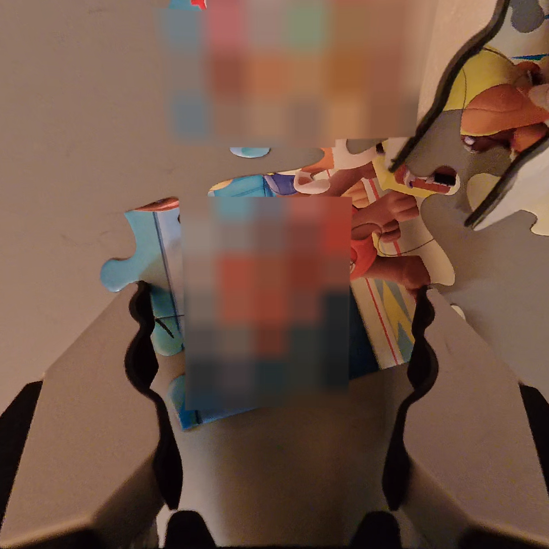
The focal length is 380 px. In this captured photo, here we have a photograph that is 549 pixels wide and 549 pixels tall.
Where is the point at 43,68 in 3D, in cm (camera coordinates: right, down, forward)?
(-9.2, -7.9, 16.7)

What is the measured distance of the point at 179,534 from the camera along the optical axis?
0.05 m

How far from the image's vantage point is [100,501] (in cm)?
5.9

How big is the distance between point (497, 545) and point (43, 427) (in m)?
0.09

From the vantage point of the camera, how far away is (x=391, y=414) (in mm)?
140

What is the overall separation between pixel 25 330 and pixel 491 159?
198 millimetres

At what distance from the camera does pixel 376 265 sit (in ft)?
0.49

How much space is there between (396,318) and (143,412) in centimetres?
10.4

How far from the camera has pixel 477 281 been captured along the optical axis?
149mm

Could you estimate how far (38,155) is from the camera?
160 mm

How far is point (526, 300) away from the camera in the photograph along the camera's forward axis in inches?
5.76

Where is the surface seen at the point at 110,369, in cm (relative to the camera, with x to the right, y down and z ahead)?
(-3.9, 2.4, 9.0)

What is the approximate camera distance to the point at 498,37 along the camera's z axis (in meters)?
0.17

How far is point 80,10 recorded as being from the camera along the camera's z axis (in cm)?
17.1

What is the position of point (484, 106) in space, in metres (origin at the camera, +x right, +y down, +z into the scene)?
(0.087, -0.066, 0.162)
